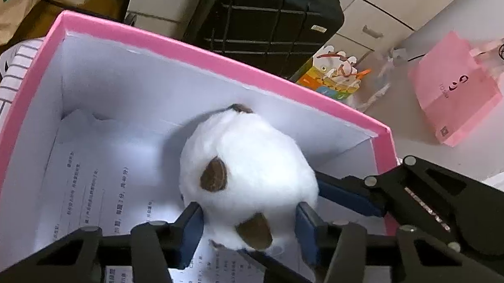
For the white plush toy @ (248,175), the width is 57 mm.
In the real scene, the white plush toy @ (248,175) and the box @ (154,83) are separated by 69 mm, point to point.
Between the black suitcase and the white plush toy @ (248,175), the lens is nearest to the white plush toy.
